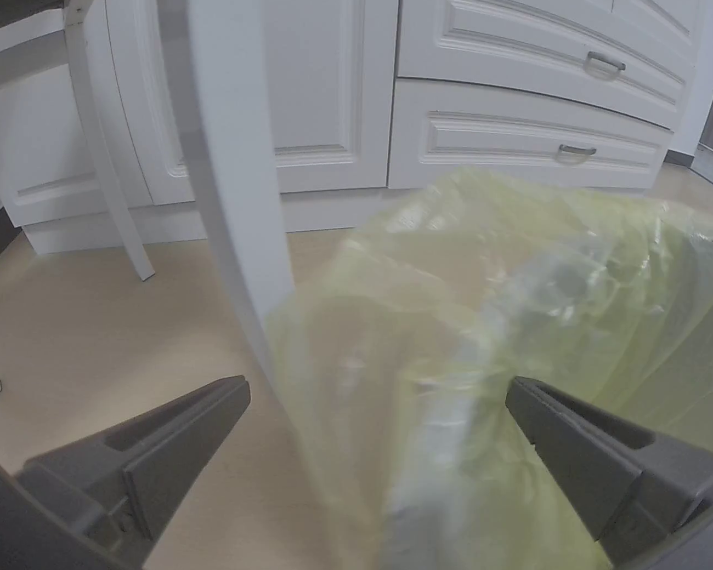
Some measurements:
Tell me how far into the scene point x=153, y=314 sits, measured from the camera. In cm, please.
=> 36.9
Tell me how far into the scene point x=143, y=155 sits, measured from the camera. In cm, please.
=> 35.4
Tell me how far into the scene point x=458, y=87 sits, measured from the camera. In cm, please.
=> 34.5
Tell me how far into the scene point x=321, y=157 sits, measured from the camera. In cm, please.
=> 40.9
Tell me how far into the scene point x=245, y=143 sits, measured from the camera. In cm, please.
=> 8.2
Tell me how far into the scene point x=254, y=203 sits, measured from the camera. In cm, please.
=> 9.7
